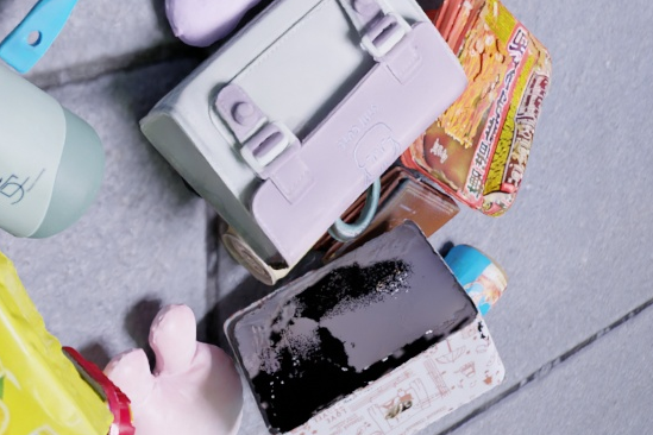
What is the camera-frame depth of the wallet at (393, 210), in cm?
91.6
